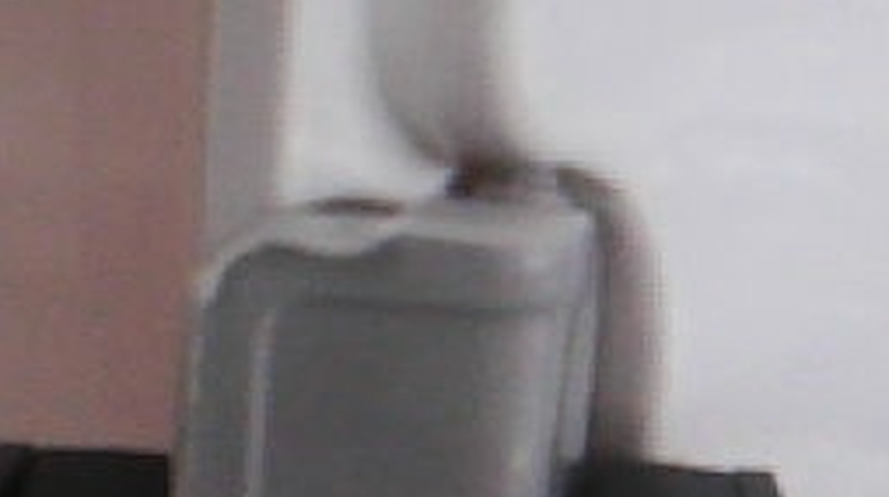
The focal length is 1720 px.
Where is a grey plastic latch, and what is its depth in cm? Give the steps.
Pixel: (393, 358)
Edges: (183, 451), (572, 459)
Apparent size = sqrt((572 - 183)**2 + (459 - 451)**2) = 389 px
Physical size ~ 2.3 cm
Distance = focal length * physical size / apparent size = 1720 * 2.3 / 389 = 10.2 cm
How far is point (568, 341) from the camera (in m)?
0.10
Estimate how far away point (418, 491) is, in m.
0.09
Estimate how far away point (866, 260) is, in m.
0.13
